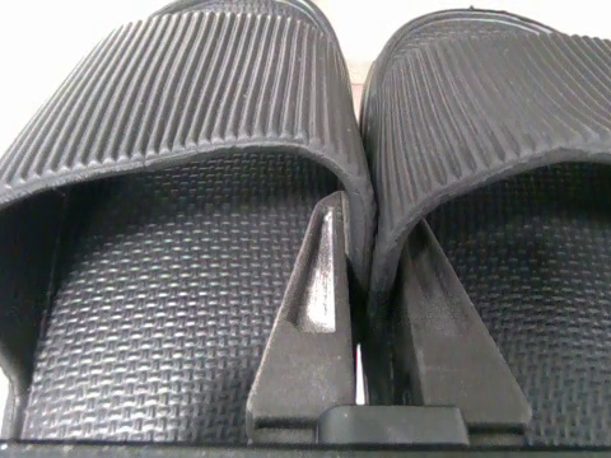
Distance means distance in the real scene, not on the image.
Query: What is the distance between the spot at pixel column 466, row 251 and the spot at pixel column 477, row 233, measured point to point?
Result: 0.7 cm.
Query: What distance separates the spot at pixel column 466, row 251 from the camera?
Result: 12.6 cm.
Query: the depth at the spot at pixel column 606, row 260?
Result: 12.3 cm.
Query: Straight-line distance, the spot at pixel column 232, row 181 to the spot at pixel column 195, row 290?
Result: 3.7 cm.
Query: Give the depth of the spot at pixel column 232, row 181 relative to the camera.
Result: 13.6 cm.
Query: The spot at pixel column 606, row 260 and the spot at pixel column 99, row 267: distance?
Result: 15.2 cm.
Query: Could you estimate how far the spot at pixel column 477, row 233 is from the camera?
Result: 12.8 cm.
